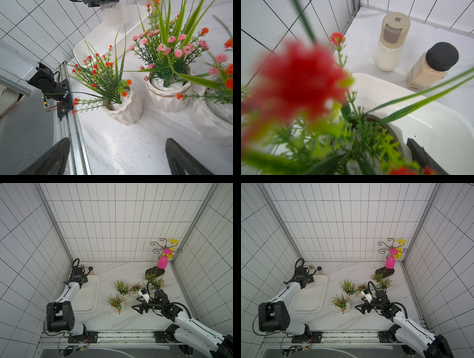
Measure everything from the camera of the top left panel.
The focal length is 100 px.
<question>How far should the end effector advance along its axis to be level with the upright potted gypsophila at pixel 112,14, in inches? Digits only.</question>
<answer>16.1</answer>
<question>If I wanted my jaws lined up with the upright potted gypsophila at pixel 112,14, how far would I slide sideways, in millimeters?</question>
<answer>left: 24</answer>
